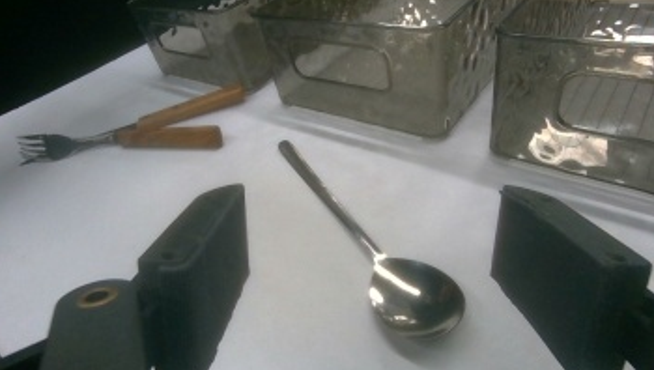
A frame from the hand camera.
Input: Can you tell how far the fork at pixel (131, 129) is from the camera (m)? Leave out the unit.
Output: 0.339
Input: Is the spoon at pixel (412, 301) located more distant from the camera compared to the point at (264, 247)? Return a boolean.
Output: false
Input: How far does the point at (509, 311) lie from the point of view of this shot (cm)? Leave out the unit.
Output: 17.1
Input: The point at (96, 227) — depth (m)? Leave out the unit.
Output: 0.269
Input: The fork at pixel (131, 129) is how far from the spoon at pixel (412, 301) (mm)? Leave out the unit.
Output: 279
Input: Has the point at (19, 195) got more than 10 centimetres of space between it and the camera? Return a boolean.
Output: true
